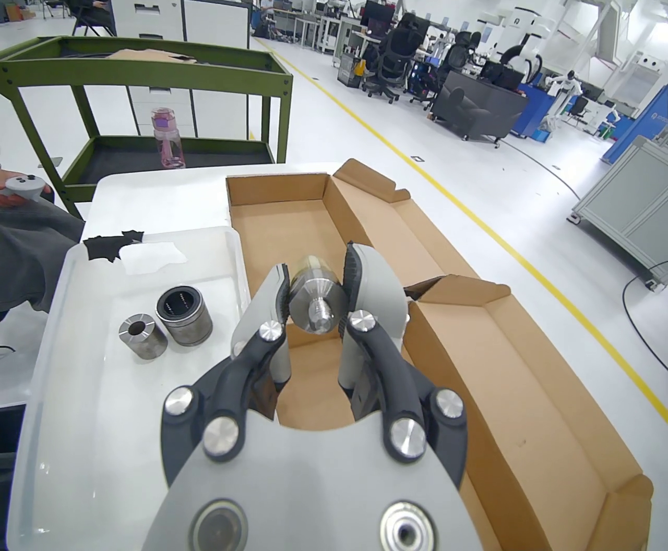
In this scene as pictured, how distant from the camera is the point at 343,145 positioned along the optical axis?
2.317 m

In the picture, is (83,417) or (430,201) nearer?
(83,417)

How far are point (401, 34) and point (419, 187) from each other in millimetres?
2943

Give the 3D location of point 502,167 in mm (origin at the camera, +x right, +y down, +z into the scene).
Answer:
(2108, -1159, 2836)

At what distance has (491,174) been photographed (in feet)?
8.481

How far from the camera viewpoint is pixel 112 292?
13.70 inches

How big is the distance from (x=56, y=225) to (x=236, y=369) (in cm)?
69.0

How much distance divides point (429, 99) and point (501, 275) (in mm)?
3685

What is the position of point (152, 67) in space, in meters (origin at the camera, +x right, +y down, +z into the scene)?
(-0.395, -0.454, 0.538)

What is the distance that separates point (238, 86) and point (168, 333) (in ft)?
2.006

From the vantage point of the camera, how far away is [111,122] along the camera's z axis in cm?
190.5

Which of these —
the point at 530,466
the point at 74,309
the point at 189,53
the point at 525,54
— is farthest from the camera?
the point at 525,54

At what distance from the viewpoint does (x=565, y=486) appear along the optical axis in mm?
245

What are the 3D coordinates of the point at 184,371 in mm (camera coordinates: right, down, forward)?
(-176, 134, 307)

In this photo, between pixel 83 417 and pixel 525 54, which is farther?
pixel 525 54

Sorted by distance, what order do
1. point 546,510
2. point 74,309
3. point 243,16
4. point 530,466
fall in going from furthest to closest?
1. point 243,16
2. point 74,309
3. point 530,466
4. point 546,510

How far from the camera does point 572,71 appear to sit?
4106mm

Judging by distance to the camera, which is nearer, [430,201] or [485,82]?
[430,201]

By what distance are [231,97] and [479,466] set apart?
2.144 meters

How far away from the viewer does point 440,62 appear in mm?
3457

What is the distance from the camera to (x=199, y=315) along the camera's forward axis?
0.968ft

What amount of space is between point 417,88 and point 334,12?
8.573 ft

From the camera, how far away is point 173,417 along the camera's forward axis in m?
0.066
